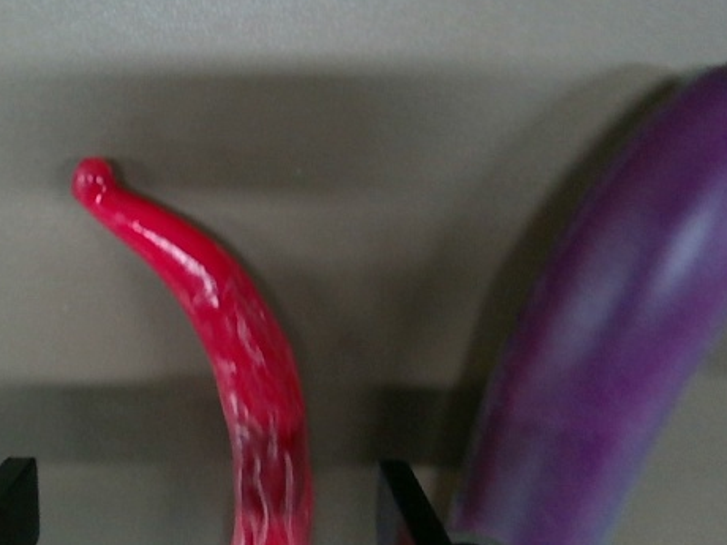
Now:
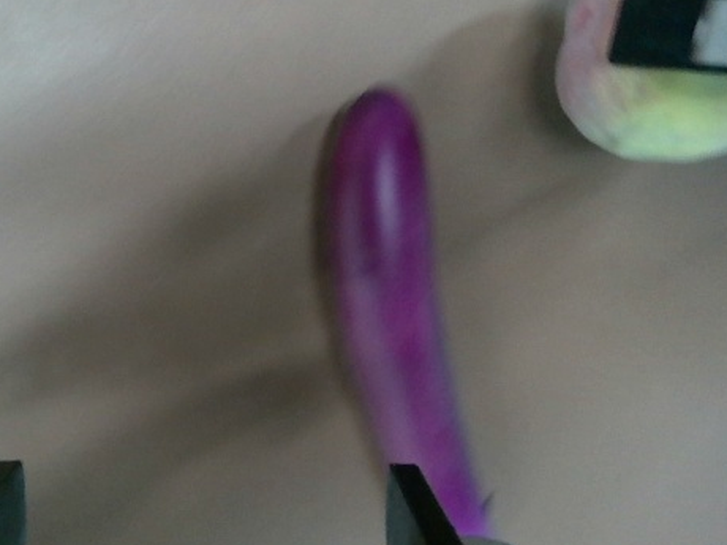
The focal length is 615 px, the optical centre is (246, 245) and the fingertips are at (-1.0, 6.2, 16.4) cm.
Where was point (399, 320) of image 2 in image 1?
[599, 410]
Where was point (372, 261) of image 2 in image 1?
[616, 311]
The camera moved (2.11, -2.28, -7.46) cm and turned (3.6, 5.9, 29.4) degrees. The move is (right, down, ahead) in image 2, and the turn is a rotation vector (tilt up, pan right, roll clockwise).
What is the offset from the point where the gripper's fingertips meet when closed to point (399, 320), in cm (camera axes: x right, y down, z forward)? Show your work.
Match in image 1: (599, 410)
Lens distortion: small
With the camera's turn undone = (599, 410) rotated by (-3.6, -5.9, -29.4) degrees = (567, 268)
Disparity in x = 567 - 399 = 168 px
Pixels from centre = 567 - 246 = 321 px
Depth = (focal length × move right - pixels from centre × move ahead) / disparity = (615 × 2.11 - 321 × (-7.46)) / 168 = (1297.65 - (-2394.66)) / 168 = 3692.31 / 168 = 22.0 cm
Right of the camera = (x - centre x) × depth / focal length = (399 - 246) × 22.0 / 615 = 5.5 cm
Down from the camera = (y - centre y) × depth / focal length = (320 - 245) × 22.0 / 615 = 2.7 cm
From the fingertips = (right, down, depth) - fingertips = (5.5, 2.7, 22.0) - (-1.0, 6.2, 16.4) = (6.5, -3.5, 5.6) cm
Is that point where the fingertips would close? no
